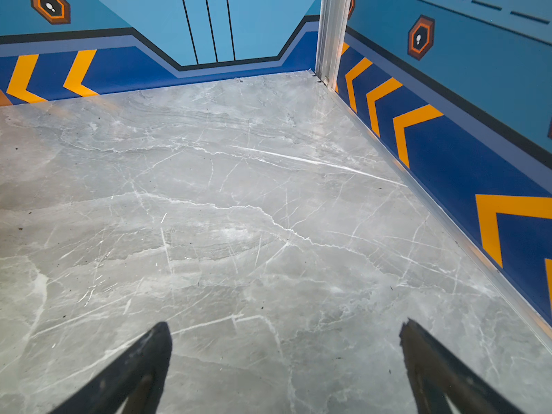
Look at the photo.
pixel [247, 178] depth value ... 28.4 cm.
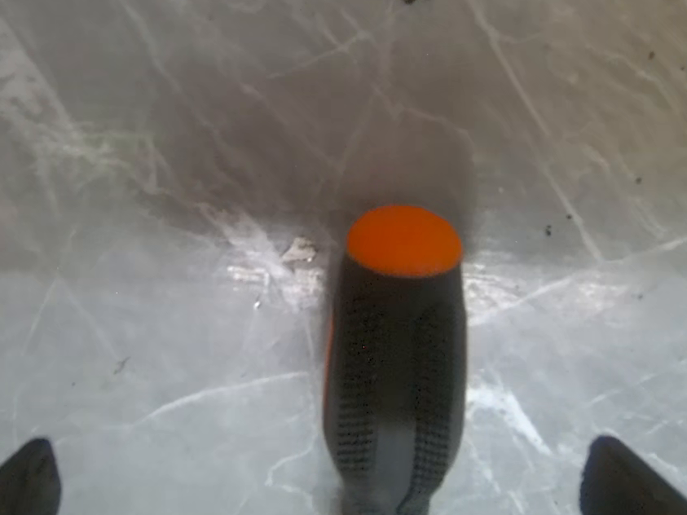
pixel [125, 88] depth value ... 11.3 cm.
